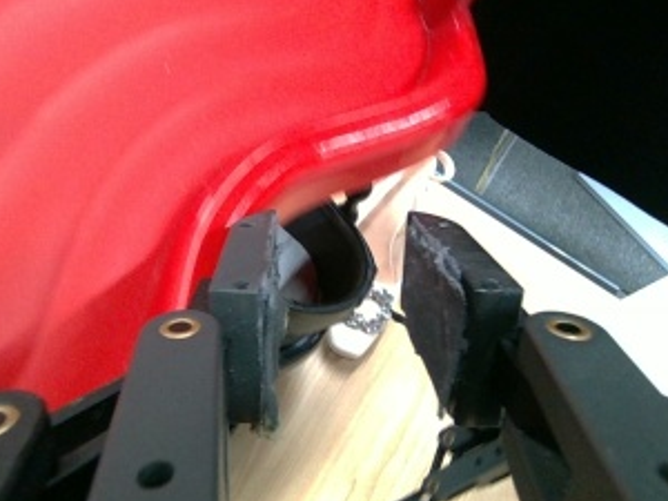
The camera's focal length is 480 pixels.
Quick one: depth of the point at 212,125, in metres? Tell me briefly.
From where the picture was taken, the point at 212,125 is about 0.136 metres away.

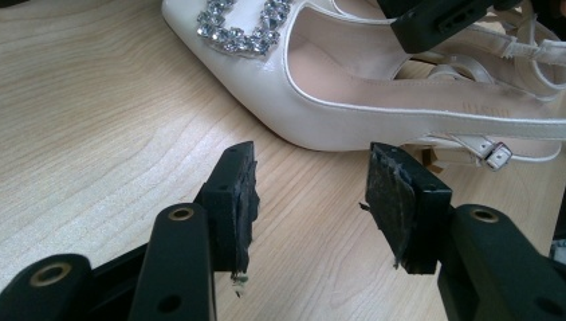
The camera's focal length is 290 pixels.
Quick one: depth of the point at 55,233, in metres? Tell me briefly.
From where the picture was taken, the point at 55,233 is about 0.120 metres away.

